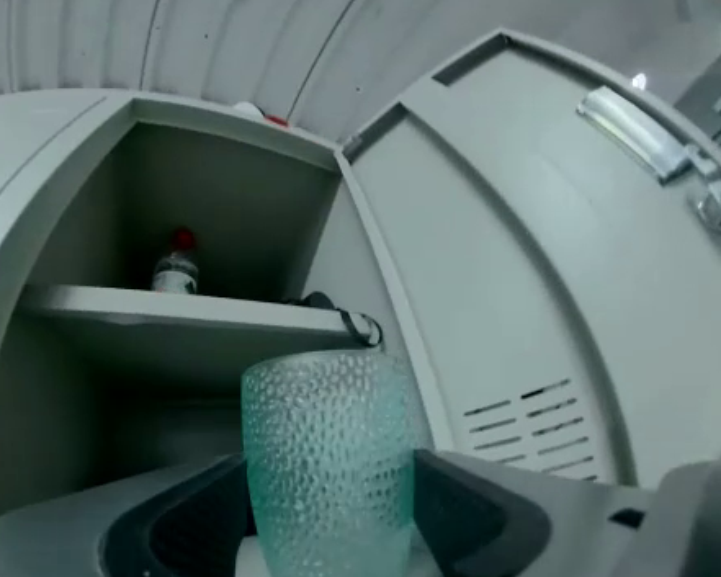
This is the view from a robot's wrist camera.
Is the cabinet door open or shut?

The cabinet door is open.

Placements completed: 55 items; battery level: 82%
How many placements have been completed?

55 items have been placed.

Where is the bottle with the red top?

It is on the shelf inside the cabinet.

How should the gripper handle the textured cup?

Hold it firmly but gently by its sides, and keep it clear of the shelf edge while moving it.

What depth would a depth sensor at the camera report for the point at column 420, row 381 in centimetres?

14.9 cm.

